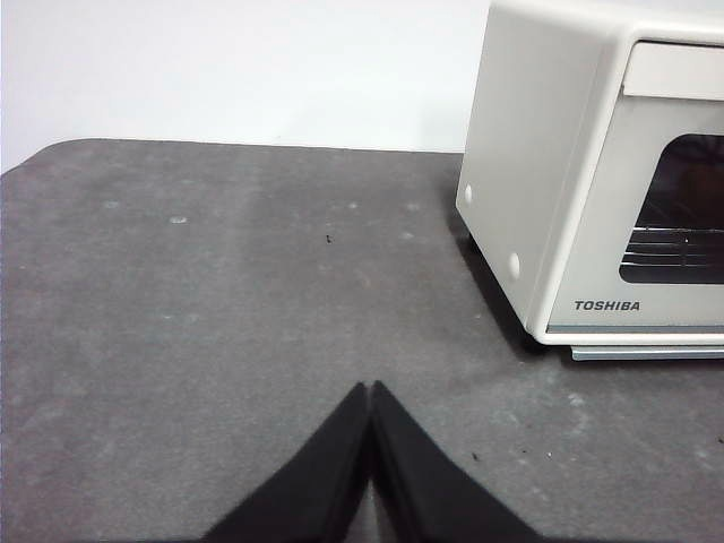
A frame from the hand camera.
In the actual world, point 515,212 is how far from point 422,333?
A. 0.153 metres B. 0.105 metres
B
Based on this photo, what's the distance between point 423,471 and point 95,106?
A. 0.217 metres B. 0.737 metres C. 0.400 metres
B
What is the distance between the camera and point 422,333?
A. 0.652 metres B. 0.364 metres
B
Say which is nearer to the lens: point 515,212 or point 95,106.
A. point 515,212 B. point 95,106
A
